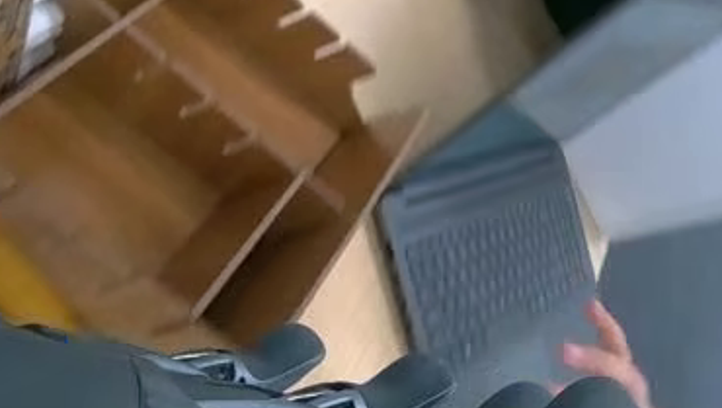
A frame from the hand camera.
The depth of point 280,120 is 45.7 centimetres.
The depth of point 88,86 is 38.7 centimetres.
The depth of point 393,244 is 60.0 centimetres.
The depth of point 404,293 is 60.0 centimetres.
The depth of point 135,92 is 38.2 centimetres.
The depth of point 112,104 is 39.0 centimetres.
